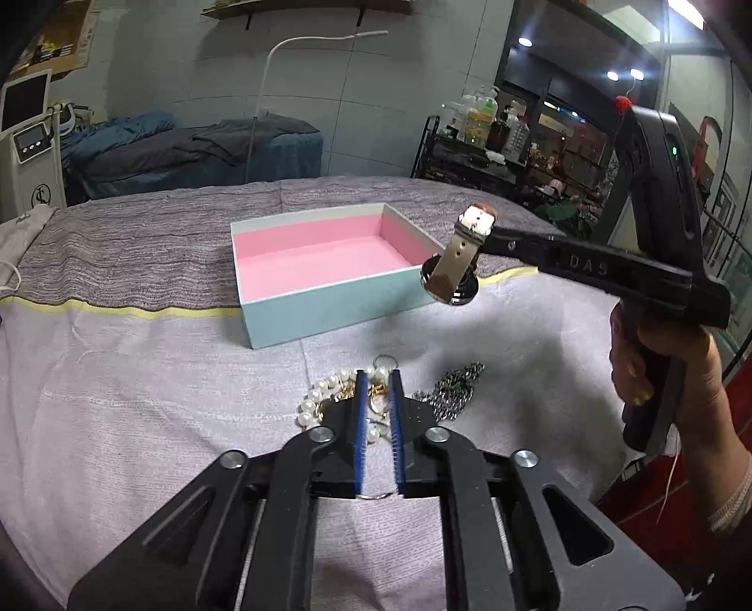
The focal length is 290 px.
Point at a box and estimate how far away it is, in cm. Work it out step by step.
Pixel: (311, 272)
Edges: (237, 287), (438, 243)
Span in the image = √((438 − 237)² + (287 − 243)²) = 206 px
Actual span ≈ 21.3 cm
Depth = focal length × actual span / span in the image = 290 × 21.3 / 206 = 30.0 cm
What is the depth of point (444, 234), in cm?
42.3
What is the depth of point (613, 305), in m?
0.330
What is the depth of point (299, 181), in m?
0.551
